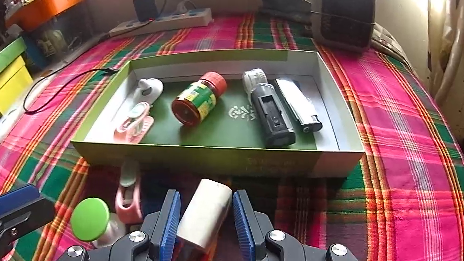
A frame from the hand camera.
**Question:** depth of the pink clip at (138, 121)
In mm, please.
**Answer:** The camera is 186 mm from the pink clip at (138, 121).

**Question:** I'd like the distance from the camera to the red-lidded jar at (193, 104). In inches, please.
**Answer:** Its depth is about 7.0 in.

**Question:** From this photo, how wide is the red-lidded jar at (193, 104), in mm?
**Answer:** 30 mm or so.

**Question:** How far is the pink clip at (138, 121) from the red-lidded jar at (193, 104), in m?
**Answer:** That's roughly 0.053 m.

